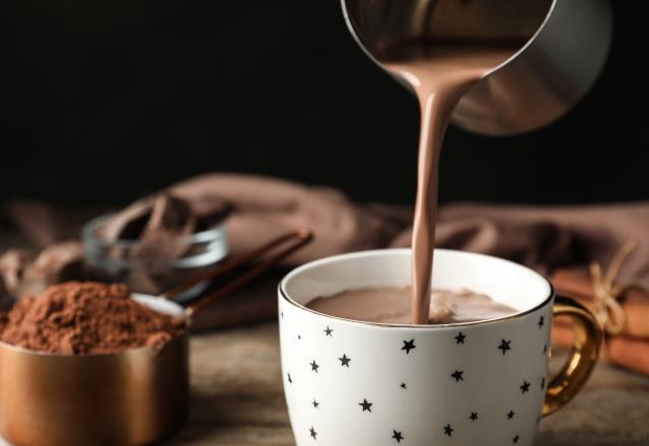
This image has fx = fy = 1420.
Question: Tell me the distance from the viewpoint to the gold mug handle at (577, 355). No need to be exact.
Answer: 49 centimetres.

